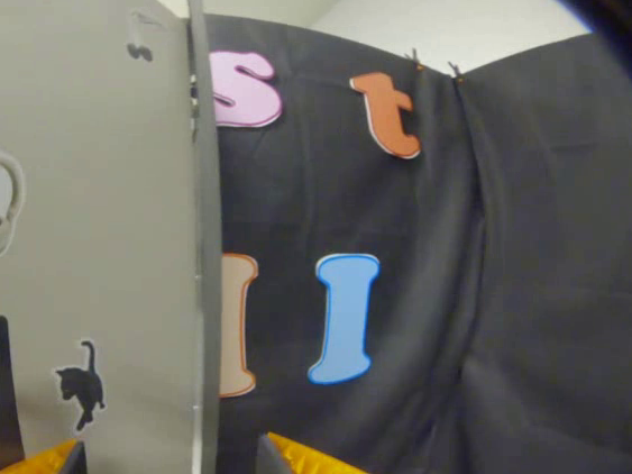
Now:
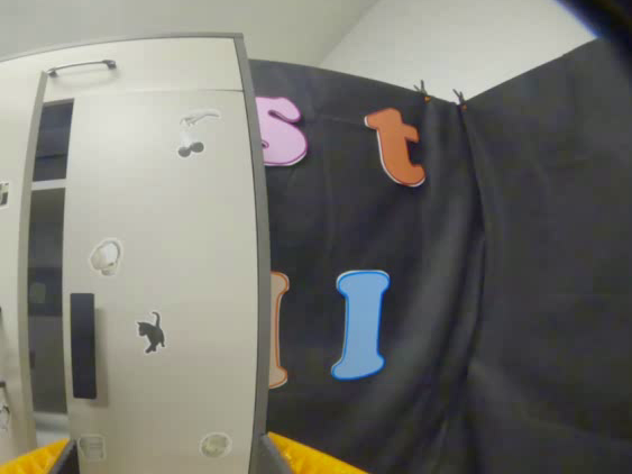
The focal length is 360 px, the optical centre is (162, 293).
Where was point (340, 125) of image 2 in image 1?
[321, 85]
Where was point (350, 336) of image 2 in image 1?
[332, 332]
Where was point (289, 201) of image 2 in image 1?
[258, 169]
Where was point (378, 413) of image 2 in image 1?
[363, 421]
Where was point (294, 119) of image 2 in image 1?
[267, 76]
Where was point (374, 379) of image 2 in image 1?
[358, 382]
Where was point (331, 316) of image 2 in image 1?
[310, 308]
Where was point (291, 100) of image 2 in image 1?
[263, 56]
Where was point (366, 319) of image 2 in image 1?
[351, 312]
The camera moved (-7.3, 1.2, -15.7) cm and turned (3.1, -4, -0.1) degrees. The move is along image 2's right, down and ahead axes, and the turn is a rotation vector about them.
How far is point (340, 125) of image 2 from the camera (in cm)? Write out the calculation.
Same point in image 1: (321, 85)
Lens distortion: too large to triangulate
Depth ≈ 83.2 cm
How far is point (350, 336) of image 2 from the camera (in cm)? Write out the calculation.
Same point in image 1: (332, 332)
Lens distortion: too large to triangulate
Depth ≈ 85.8 cm
